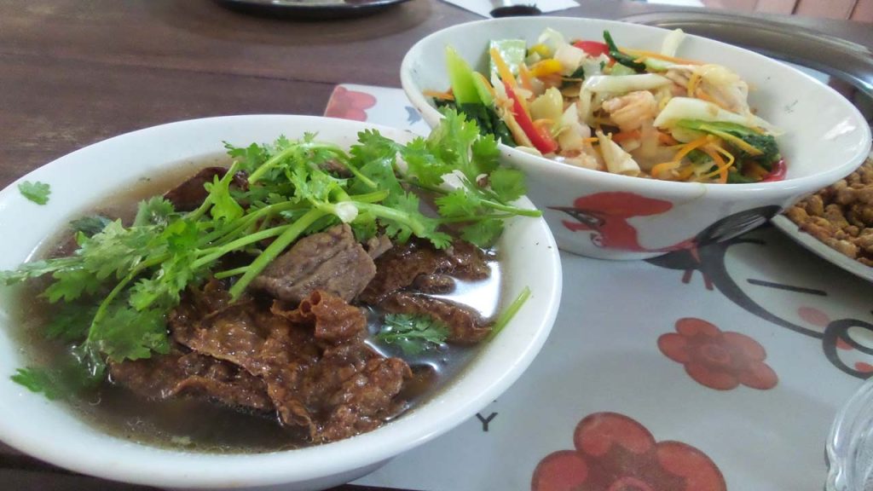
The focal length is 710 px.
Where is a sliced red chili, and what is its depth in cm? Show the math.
Position in the image: (529, 127)
Opposite edges: (503, 83), (550, 153)
Span in the image = sqrt((550 - 503)**2 + (153 - 83)**2) = 84 px
True span ~ 3.2 cm
Distance = focal length * true span / span in the image = 710 * 3.2 / 84 = 27.0 cm
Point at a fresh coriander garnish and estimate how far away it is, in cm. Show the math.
Position in the image: (257, 215)
Opposite edges: (0, 280), (515, 171)
Span in the image = sqrt((515 - 0)**2 + (280 - 171)**2) = 526 px
True span ~ 15.4 cm
Distance = focal length * true span / span in the image = 710 * 15.4 / 526 = 20.8 cm
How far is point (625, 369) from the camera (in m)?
0.232
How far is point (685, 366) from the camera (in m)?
0.235
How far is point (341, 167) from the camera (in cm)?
23.1
